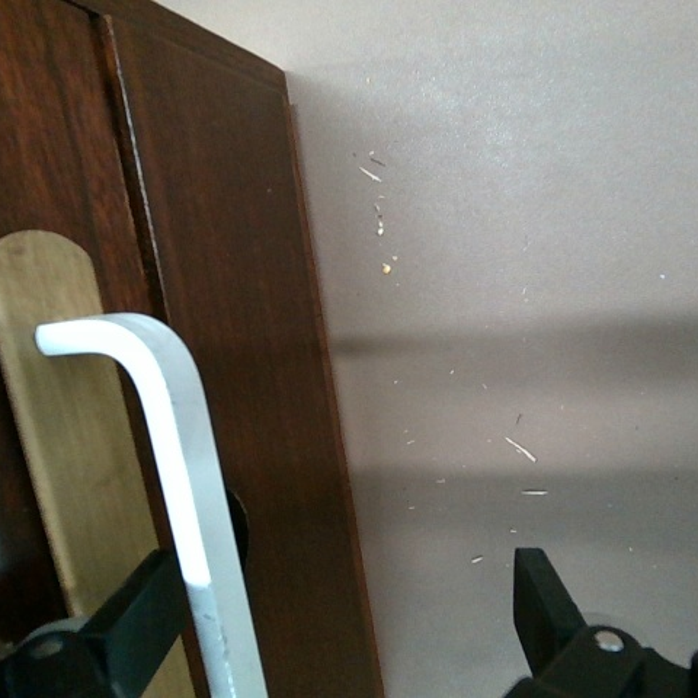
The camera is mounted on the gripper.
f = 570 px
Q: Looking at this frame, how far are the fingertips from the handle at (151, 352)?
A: 3.4 in
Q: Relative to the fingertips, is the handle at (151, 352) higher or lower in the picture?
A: higher
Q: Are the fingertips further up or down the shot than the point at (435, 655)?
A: up
